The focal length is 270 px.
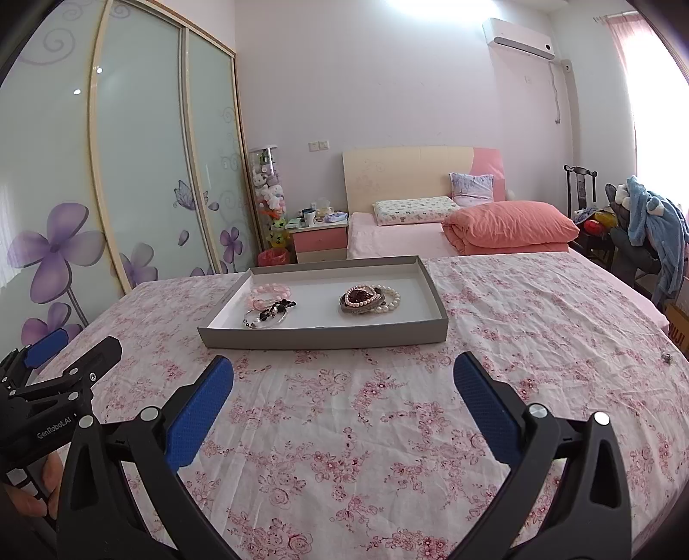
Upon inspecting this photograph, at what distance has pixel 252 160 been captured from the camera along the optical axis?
199.3 centimetres

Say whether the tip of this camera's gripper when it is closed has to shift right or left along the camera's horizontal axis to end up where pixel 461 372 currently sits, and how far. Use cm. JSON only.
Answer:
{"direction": "right", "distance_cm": 4.8}

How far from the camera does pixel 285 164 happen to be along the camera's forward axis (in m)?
2.166

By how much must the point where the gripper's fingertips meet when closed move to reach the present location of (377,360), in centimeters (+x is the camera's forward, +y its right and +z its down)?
(15.6, 3.6, 5.4)

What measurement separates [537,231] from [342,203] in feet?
5.406

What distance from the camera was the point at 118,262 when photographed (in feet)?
2.585

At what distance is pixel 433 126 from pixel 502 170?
752mm

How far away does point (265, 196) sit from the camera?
209.5 cm

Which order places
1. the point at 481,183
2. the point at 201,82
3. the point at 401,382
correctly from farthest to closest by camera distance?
the point at 481,183, the point at 201,82, the point at 401,382

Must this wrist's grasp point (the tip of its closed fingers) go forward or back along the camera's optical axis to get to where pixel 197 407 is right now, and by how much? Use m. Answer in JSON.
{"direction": "back", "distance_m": 0.056}

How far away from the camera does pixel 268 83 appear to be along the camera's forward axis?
6.025ft

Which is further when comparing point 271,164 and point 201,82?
point 271,164

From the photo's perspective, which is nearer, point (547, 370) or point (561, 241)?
point (547, 370)

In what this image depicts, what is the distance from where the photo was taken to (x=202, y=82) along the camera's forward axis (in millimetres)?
1305

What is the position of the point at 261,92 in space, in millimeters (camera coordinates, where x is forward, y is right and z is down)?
(1877, -747, -1682)

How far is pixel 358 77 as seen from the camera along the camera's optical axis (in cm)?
180.7

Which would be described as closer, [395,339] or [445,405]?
[445,405]

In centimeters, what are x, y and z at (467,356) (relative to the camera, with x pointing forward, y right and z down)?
(9.7, 5.0, 3.1)

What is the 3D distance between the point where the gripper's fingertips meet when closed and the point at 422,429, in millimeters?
132

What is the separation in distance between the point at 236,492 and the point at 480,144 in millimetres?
2669

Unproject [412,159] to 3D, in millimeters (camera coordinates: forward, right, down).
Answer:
(2040, 581, -1020)

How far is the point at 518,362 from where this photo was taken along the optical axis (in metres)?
0.239

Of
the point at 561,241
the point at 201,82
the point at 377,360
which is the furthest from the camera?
the point at 201,82

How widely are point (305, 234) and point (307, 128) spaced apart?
95.6 cm

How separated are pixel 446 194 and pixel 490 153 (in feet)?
2.022

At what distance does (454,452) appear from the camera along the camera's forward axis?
0.167m

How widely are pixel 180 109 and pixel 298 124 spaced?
1.089m
